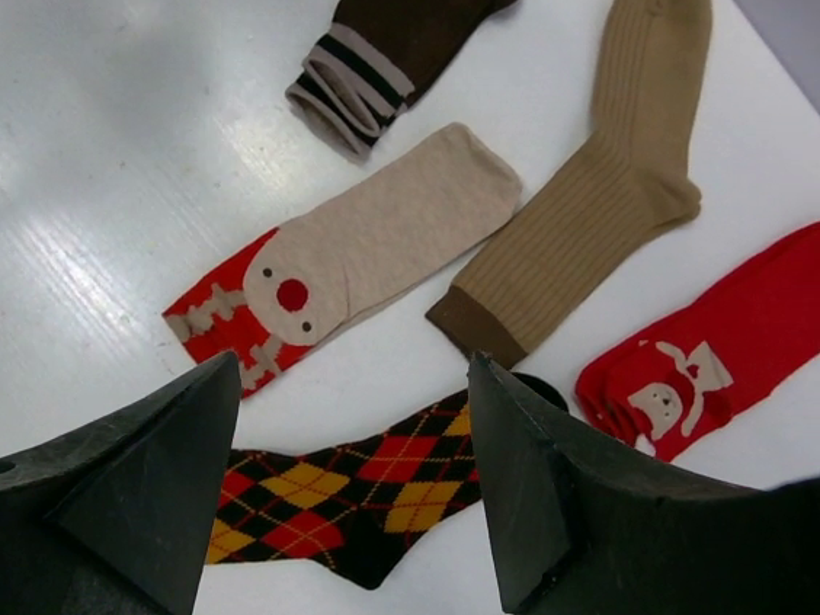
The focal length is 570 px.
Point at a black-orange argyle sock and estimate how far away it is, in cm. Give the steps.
Pixel: (349, 506)
Edge pixels: (329, 448), (365, 588)
Size in pixels = sqrt((365 - 329)**2 + (588 - 448)**2) = 145 px
Actual size ~ 9.5 cm
Distance from the camera = focal length * actual size / size in pixels = 570 * 9.5 / 145 = 37.3 cm
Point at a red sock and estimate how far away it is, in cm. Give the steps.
Pixel: (704, 364)
Edge pixels: (695, 303), (758, 401)
Size in pixels = sqrt((758 - 695)**2 + (401 - 303)**2) = 117 px
Actual size ~ 8.4 cm
Distance from the camera = focal length * actual size / size in pixels = 570 * 8.4 / 117 = 40.9 cm
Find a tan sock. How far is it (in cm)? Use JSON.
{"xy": [624, 189], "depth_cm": 40.1}
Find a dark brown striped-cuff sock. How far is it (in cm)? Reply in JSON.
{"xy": [404, 19], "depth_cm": 38.8}
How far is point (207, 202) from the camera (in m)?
0.39
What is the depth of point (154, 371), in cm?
38.6
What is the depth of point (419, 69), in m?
0.39
